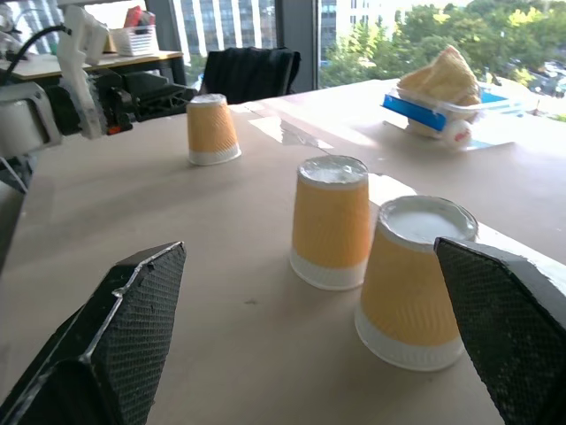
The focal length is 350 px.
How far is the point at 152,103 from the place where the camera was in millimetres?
402

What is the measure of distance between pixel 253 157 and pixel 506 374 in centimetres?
46.3

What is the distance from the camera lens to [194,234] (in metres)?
0.348

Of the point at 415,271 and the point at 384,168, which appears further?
the point at 384,168

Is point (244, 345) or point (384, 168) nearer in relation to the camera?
point (244, 345)

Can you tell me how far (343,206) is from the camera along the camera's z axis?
24.6 cm

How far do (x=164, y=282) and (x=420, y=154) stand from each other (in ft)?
1.539

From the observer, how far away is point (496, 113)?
1.502ft

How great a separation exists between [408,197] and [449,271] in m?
0.130

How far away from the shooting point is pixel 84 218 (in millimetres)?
390

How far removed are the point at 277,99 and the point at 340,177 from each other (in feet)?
1.949

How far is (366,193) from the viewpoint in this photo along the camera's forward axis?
255 mm

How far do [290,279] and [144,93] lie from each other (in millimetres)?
266

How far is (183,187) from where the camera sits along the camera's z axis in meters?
0.441

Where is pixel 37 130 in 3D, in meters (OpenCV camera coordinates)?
(-0.229, -0.080, 0.337)

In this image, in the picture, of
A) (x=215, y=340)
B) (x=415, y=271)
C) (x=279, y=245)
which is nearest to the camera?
(x=415, y=271)

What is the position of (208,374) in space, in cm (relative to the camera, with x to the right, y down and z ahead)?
(-4.1, 9.7, 21.2)

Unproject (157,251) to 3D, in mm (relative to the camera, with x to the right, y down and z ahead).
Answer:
(-30, 9, 88)

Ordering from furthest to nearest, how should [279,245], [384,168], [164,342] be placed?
[384,168] → [279,245] → [164,342]

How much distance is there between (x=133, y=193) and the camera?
435 millimetres

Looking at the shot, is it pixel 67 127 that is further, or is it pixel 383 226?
pixel 67 127

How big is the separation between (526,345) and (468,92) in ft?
1.625

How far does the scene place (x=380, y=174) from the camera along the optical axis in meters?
0.439
